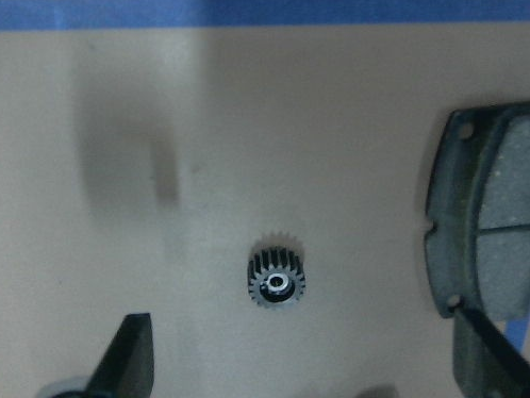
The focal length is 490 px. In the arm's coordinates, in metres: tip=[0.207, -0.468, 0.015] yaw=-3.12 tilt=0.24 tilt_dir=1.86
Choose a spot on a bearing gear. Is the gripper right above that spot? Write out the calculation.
Bearing gear: pixel (276, 280)
Where the gripper would land: (290, 277)
Error right in the picture ≈ -0.005 m
Error up in the picture ≈ -0.004 m
Picture right, in the arm's axes = (cos(yaw), sin(yaw)) = (cos(-3.12), sin(-3.12)) = (-1.000, -0.022)
Picture up, in the arm's axes = (-sin(yaw), cos(yaw)) = (0.022, -1.000)
Move = error right × picture right + error up × picture up = -0.005 × (-1.000, -0.022) + (-0.004) × (0.022, -1.000) = (0.005, 0.004) m
New position = tip + move = (0.207, -0.468) + (0.005, 0.004) = (0.212, -0.464) m
Distance to move = √(0.005² + 0.004²) = 0.006 m
Lined up (within 0.02 m)? 0.006 < 0.02, so yes
